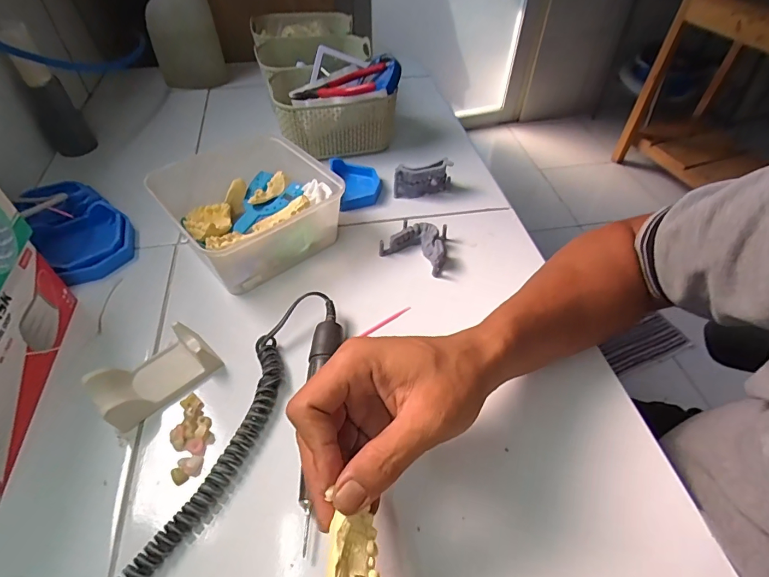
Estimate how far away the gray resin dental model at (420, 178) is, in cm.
53.4
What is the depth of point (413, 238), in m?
0.459
